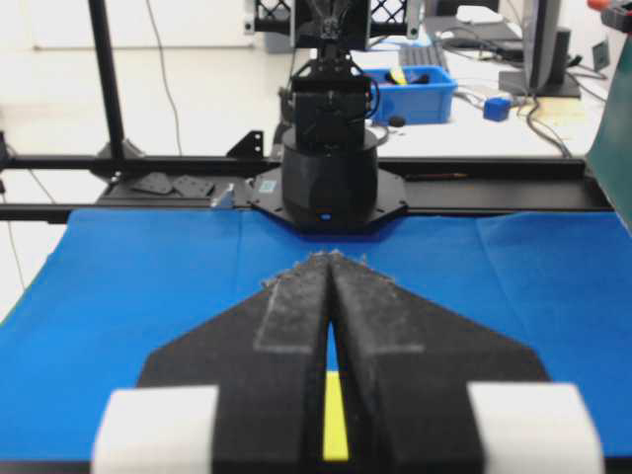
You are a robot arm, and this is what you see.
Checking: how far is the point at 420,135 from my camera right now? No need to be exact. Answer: 1.08 m.
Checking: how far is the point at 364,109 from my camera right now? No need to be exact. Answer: 0.72 m.
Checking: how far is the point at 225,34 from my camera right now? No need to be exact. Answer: 3.57 m.
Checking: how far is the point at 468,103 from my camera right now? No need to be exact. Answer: 1.23 m.
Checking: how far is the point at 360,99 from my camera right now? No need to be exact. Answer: 0.71 m.
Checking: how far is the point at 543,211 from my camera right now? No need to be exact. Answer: 0.83 m.
